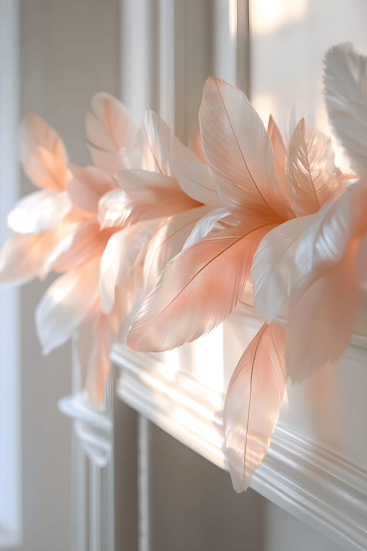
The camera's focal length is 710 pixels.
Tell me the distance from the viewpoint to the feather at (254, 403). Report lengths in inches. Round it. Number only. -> 21
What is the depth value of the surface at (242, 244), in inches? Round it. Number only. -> 23
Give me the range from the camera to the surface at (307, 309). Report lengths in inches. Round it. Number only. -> 19
